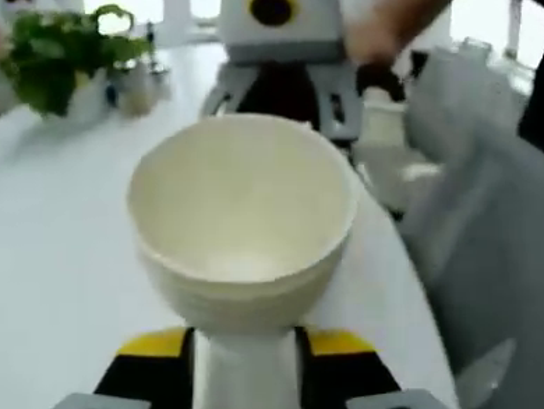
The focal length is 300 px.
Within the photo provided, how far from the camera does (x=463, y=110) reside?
870 mm

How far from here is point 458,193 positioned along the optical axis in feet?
0.858

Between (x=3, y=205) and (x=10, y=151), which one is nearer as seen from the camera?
(x=3, y=205)

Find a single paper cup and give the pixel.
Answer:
(242, 222)

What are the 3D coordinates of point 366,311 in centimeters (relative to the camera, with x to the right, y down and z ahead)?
(8.3, 9.2, 23.7)

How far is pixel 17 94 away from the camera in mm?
435

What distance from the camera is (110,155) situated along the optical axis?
45.3cm

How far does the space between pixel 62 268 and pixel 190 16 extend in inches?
212.54

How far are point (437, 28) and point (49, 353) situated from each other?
5.790 meters

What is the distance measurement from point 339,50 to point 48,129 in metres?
0.760

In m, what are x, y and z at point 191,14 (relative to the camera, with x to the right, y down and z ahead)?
(-1.314, -3.330, 4.296)

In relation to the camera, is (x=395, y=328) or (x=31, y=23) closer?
(x=395, y=328)

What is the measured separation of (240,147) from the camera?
11.1 cm

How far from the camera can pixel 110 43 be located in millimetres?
493

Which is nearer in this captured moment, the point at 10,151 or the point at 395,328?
the point at 395,328

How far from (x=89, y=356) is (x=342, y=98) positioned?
266mm

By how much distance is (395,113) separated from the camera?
1.193 metres

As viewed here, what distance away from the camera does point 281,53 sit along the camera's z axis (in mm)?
165
